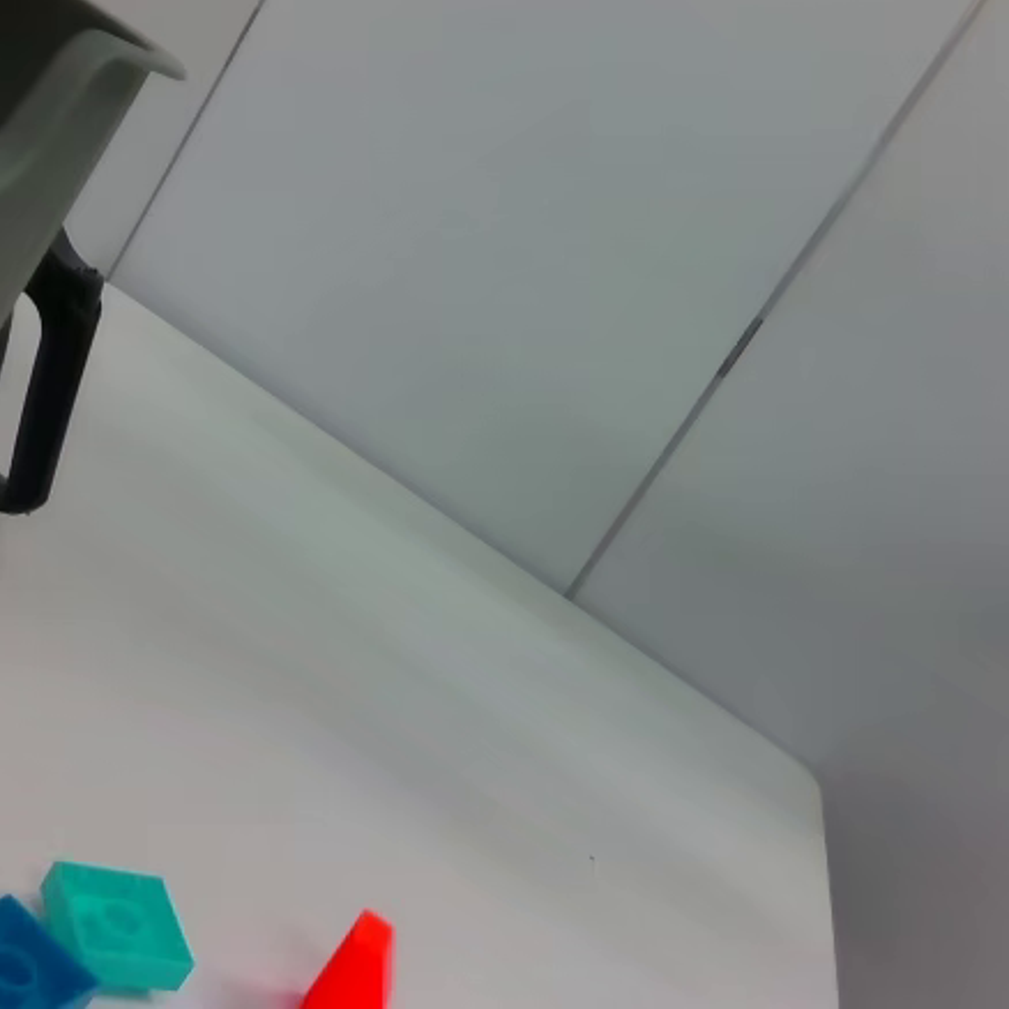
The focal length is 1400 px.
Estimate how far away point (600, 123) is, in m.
0.893
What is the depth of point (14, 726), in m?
0.419
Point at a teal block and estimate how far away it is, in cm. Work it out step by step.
Location: (111, 918)
Opposite edges: (49, 926), (178, 926)
Apparent size = 178 - 49 = 129 px
Physical size: about 3.3 cm
Distance from the camera = focal length * physical size / apparent size = 1400 * 3.3 / 129 = 35.8 cm
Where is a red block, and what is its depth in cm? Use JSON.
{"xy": [358, 952], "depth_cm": 36.8}
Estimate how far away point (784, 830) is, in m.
0.746
